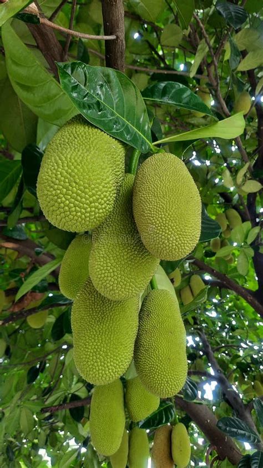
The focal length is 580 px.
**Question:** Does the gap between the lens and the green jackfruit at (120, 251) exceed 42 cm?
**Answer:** Yes.

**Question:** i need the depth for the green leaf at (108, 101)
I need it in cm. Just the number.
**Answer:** 97.4

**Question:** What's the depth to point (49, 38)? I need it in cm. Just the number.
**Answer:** 112.0

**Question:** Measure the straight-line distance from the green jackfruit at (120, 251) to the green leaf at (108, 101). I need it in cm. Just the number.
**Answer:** 26.0

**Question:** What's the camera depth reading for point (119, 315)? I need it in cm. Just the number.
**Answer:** 112.1

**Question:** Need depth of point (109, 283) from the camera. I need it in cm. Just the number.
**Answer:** 101.6

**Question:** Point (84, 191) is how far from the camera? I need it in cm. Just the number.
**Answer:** 95.0

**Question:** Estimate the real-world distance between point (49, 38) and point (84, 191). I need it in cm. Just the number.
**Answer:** 36.2

